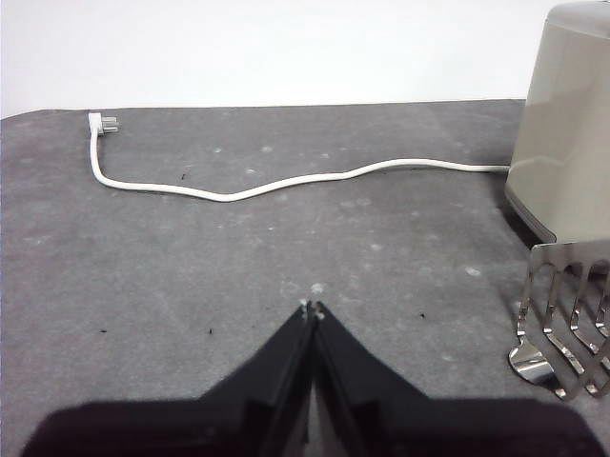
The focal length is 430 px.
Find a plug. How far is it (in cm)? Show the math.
Location: (100, 124)
Opposite edges: (90, 123), (118, 123)
Apparent size = 118 - 90 = 28 px
Actual size ≈ 4.0 cm
Depth = focal length · actual size / apparent size = 430 · 4.0 / 28 = 61.4 cm
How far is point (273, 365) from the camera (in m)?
0.091
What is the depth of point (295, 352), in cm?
9.7
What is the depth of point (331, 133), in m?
0.618
